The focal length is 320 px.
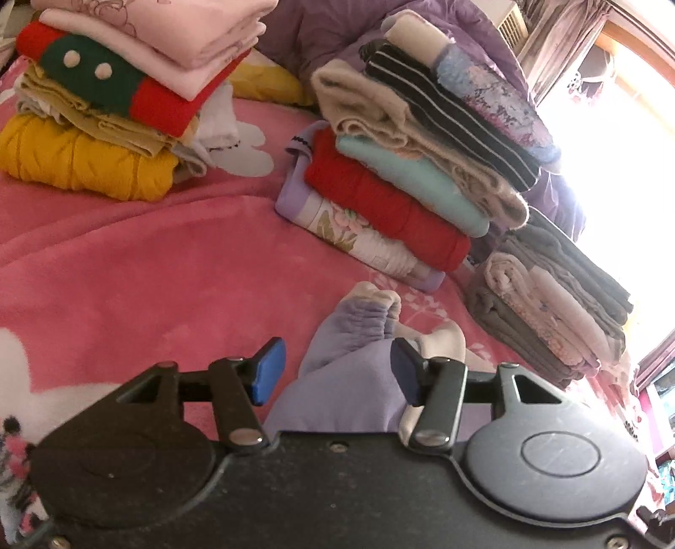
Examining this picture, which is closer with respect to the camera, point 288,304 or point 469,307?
point 288,304

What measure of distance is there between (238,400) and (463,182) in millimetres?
263

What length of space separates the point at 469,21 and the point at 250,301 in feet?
2.49

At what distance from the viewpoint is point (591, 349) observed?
0.32m

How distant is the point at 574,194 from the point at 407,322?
0.62 m

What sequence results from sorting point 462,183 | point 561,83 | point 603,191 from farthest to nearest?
point 603,191, point 561,83, point 462,183

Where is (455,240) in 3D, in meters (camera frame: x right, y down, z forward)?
(0.122, -0.033, 0.313)

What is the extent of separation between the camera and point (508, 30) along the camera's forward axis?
4.146 feet

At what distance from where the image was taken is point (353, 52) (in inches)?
19.06

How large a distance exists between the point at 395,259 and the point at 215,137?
0.21 m

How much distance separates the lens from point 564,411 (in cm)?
5.9

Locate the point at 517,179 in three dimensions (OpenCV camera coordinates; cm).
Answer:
(16.6, -8.6, 24.9)

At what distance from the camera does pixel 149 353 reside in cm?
14.0

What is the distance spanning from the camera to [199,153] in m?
0.23

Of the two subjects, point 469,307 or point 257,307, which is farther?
point 469,307

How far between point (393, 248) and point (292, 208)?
112 millimetres

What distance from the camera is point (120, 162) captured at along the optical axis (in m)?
0.18

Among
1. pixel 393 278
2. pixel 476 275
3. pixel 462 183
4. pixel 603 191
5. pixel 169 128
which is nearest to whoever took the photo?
pixel 169 128

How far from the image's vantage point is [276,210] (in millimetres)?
299

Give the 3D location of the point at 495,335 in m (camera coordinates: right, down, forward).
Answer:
(0.200, 0.081, 0.362)

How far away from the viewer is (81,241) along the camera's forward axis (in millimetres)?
151

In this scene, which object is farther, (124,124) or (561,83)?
(561,83)

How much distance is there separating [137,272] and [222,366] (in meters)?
0.12
